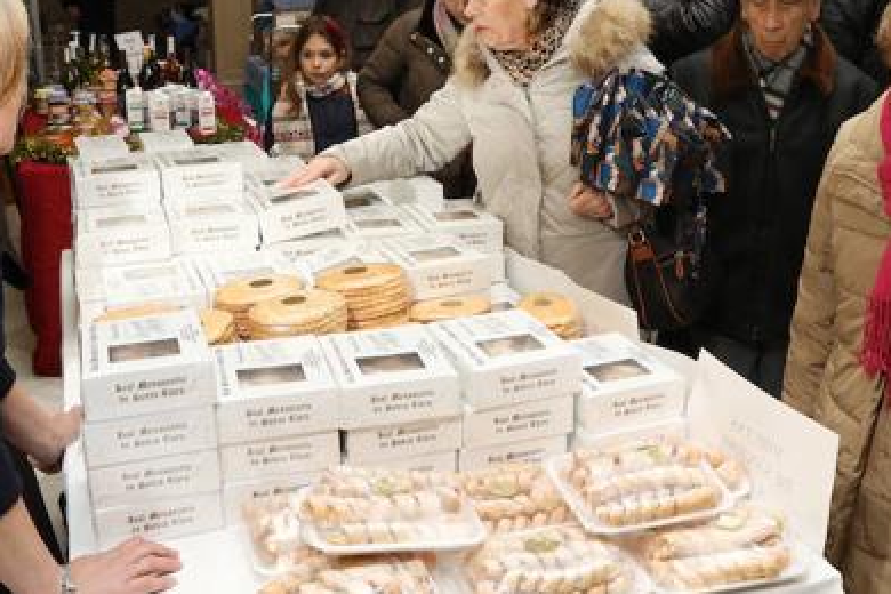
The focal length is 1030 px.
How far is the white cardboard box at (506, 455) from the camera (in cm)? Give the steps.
Edges: (457, 461), (568, 446)
Actual size ≈ 17.2 cm
Apparent size = sqrt((568 - 457)^2 + (461 - 446)^2) = 112 px
Distance from the camera = focal length * actual size / apparent size = 1030 * 17.2 / 112 = 158.2 cm
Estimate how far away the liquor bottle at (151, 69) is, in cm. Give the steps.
Edges: (145, 42), (152, 89)
Actual size ≈ 23.6 cm
Apparent size = sqrt((152 - 145)^2 + (89 - 42)^2) = 48 px
Distance from the camera = focal length * actual size / apparent size = 1030 * 23.6 / 48 = 506.4 cm
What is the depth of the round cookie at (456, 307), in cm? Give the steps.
Edges: (409, 314), (491, 300)
Actual size ≈ 15.2 cm
Apparent size = sqrt((491 - 409)^2 + (314 - 300)^2) = 83 px
Distance from the camera = focal length * actual size / apparent size = 1030 * 15.2 / 83 = 188.6 cm
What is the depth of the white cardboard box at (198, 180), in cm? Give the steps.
Edges: (161, 177), (244, 173)
Actual size ≈ 18.3 cm
Apparent size = sqrt((244 - 161)^2 + (177 - 173)^2) = 83 px
Distance from the camera = focal length * actual size / apparent size = 1030 * 18.3 / 83 = 227.1 cm
